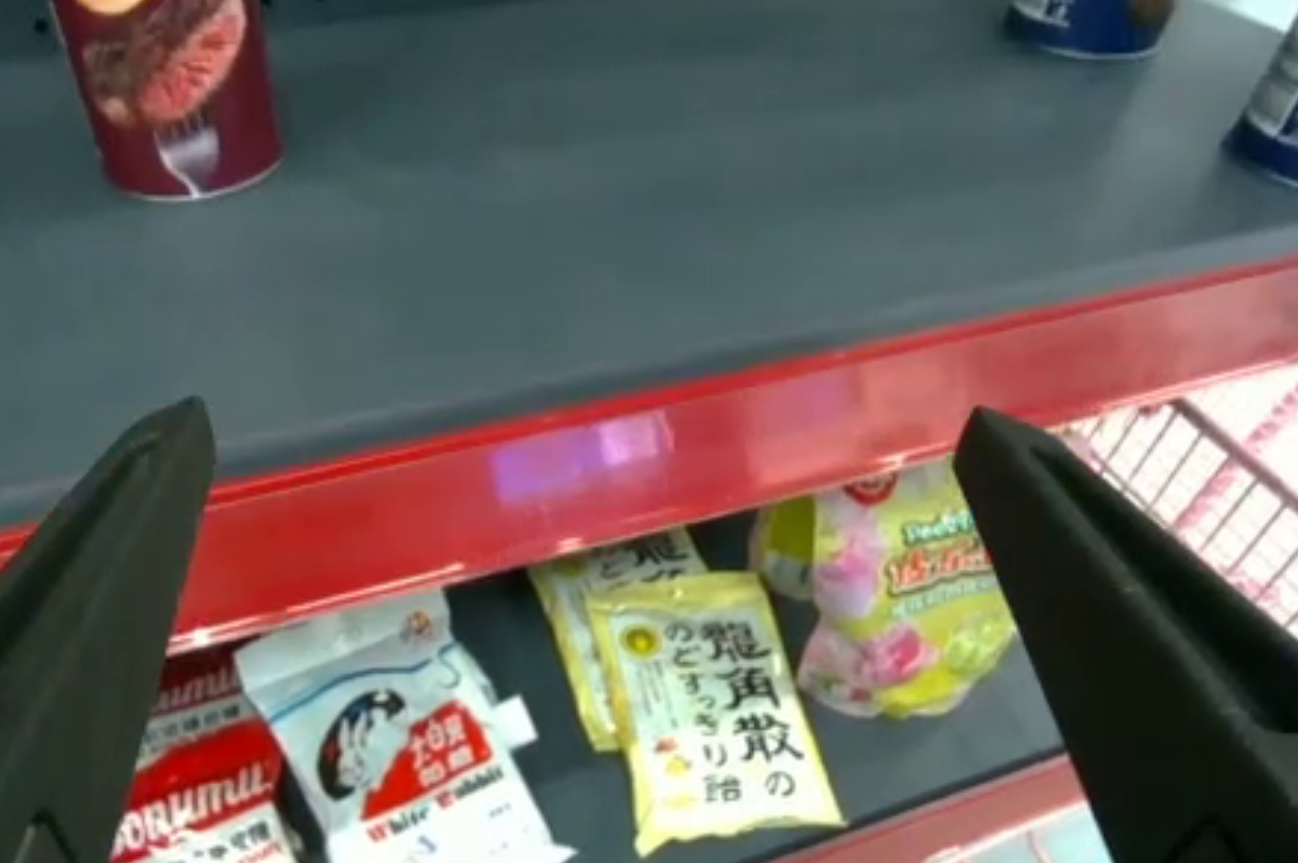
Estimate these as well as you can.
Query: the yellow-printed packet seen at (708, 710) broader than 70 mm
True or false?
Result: true
